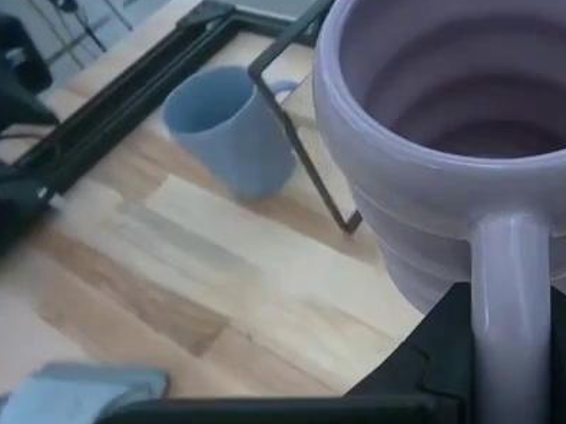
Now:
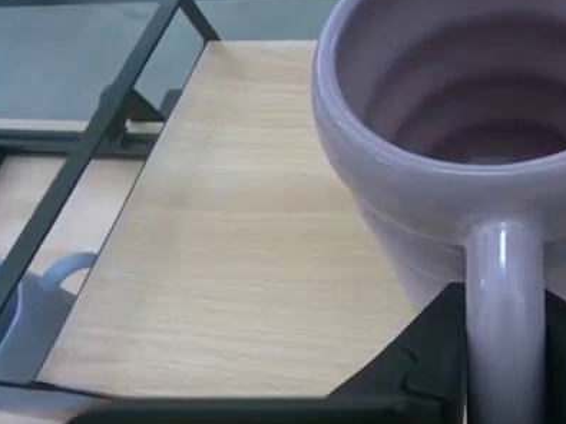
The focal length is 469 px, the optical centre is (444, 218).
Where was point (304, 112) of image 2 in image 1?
hidden
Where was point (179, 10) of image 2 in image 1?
out of view
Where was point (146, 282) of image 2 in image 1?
hidden
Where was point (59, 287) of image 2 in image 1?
[273, 97]
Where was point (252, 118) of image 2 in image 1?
out of view
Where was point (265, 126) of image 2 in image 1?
hidden
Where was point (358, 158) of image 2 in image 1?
moved
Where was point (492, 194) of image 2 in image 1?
moved
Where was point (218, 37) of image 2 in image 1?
out of view
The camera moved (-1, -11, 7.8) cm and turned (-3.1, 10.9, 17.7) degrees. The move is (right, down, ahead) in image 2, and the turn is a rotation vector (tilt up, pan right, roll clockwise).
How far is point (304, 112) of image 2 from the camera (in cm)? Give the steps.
Same point in image 1: hidden, so can't triangulate
Estimated depth: about 24.2 cm
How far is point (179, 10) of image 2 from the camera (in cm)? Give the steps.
Same point in image 1: out of view, so can't triangulate
Estimated depth: about 25.3 cm
